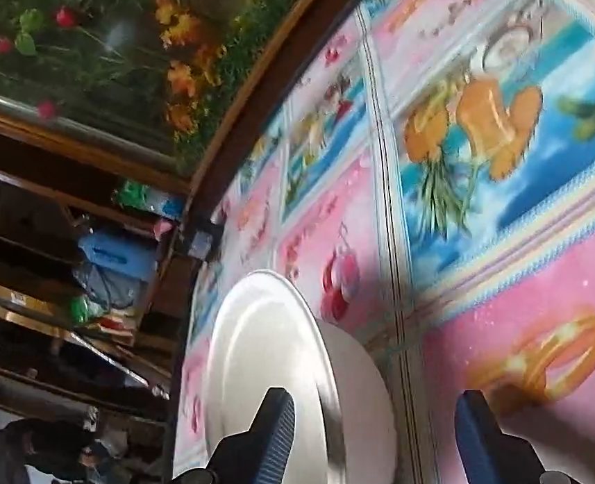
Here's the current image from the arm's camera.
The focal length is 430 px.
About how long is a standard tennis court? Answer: About 24 meters (78 feet).
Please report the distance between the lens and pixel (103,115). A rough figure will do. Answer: 1391 mm.
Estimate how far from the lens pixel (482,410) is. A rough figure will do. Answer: 94 mm.
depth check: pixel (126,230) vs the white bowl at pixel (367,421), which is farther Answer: Pixel (126,230).
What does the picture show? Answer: A tilted view of a white bowl between dark gripper fingers on a colorful fruit-patterned tablecloth, with cluttered wooden shelves in the background.
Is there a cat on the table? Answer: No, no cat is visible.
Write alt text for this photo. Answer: A gripper reaches around a white bowl on a brightly patterned tablecloth.
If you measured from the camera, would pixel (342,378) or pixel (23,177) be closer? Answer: Pixel (342,378).
